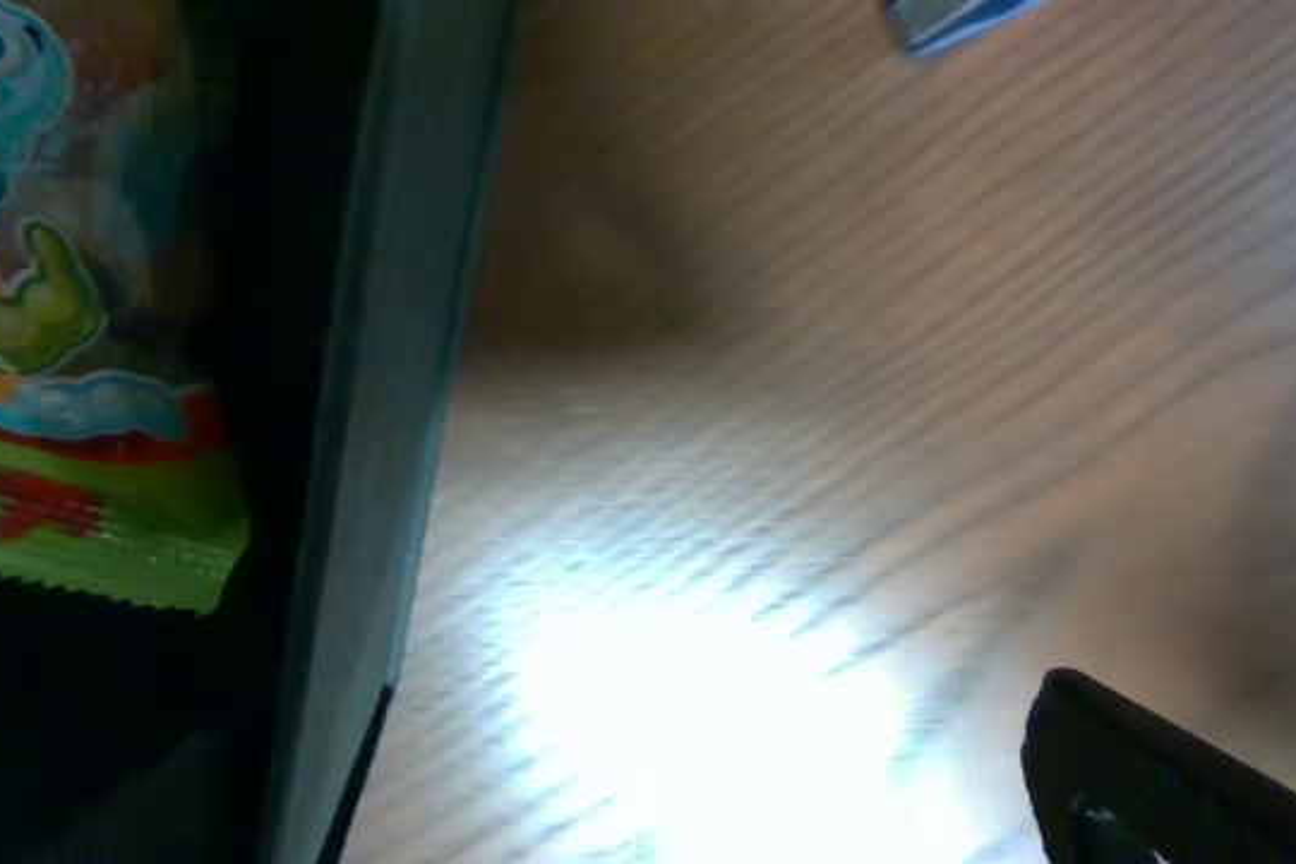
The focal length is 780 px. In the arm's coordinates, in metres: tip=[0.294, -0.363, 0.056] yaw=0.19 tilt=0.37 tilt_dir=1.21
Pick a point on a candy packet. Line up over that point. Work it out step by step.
Candy packet: pixel (61, 459)
Going straight down, the gripper lands at: (593, 553)
Error right in the picture ≈ -0.079 m
Error up in the picture ≈ 0.026 m
Picture right, in the arm's axes = (cos(yaw), sin(yaw)) = (cos(0.19), sin(0.19)) = (0.982, 0.189)
Picture up, in the arm's axes = (-sin(yaw), cos(yaw)) = (-0.189, 0.982)
Move = error right × picture right + error up × picture up = -0.079 × (0.982, 0.189) + 0.026 × (-0.189, 0.982) = (-0.082, 0.011) m
New position = tip + move = (0.294, -0.363) + (-0.082, 0.011) = (0.212, -0.352) m
Distance to move = √((-0.082)² + 0.011²) = 0.083 m
Lined up to begin with (within 0.02 m)? 0.083 ≥ 0.02, so no
